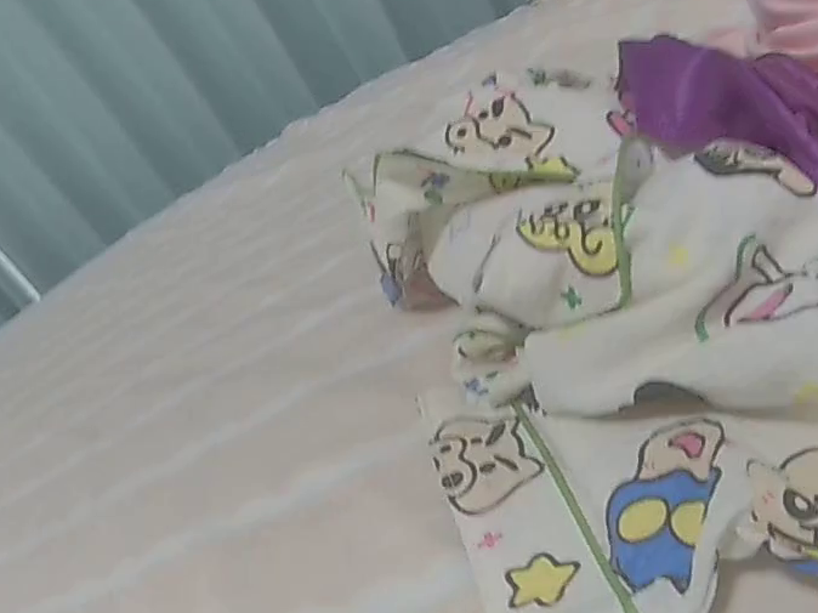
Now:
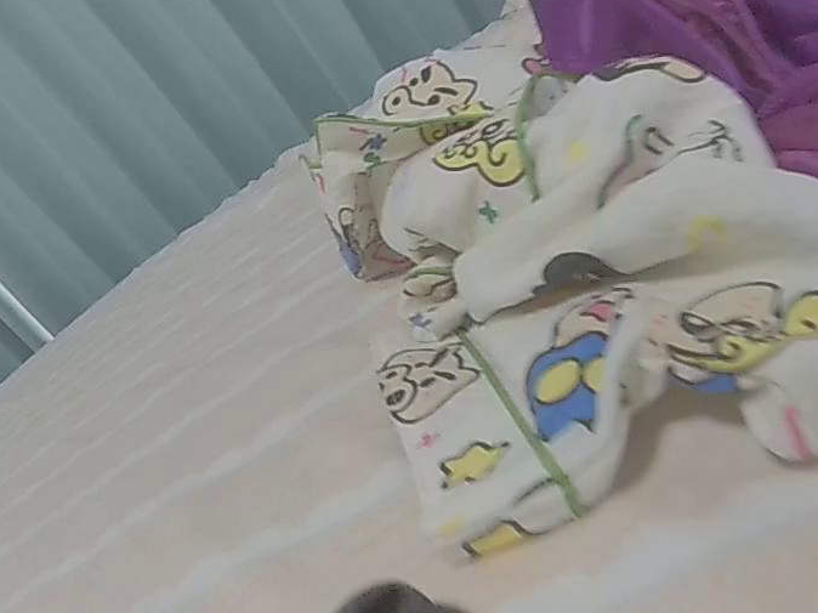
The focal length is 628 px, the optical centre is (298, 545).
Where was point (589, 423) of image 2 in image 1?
[679, 583]
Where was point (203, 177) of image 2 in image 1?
[203, 138]
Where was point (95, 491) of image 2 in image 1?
[103, 507]
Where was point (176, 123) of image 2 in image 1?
[178, 80]
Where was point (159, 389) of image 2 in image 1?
[169, 394]
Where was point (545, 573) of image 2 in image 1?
out of view
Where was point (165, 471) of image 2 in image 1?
[185, 503]
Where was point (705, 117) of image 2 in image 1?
out of view
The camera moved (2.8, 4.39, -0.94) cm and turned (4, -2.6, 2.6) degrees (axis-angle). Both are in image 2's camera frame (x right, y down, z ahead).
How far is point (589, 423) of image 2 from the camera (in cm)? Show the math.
Match in image 1: (679, 583)
Lens distortion: too large to triangulate
Depth: about 14.3 cm
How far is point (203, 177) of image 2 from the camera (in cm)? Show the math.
Match in image 1: (203, 138)
Lens distortion: too large to triangulate
Depth: about 130.7 cm
